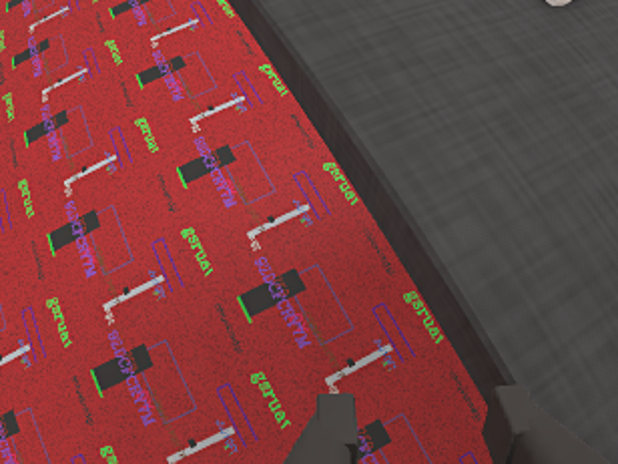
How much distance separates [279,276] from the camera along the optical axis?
1027 millimetres

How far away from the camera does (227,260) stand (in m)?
1.043

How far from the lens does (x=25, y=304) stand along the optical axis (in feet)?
3.290

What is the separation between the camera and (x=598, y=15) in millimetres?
200

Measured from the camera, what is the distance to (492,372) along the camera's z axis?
140 mm

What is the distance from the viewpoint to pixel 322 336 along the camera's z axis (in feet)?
3.195

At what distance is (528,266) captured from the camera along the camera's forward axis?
5.77 inches

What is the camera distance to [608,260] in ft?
0.483
